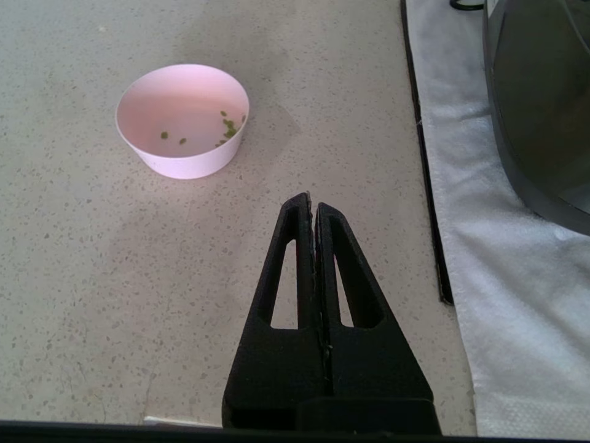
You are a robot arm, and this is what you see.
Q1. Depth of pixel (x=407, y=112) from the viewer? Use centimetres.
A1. 42

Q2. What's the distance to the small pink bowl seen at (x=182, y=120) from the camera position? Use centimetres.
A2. 40

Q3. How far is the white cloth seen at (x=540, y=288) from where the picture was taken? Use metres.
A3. 0.32

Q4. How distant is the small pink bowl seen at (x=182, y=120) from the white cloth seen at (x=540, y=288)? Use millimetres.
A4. 352

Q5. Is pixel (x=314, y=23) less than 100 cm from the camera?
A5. yep

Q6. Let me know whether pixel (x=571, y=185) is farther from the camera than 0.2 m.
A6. yep

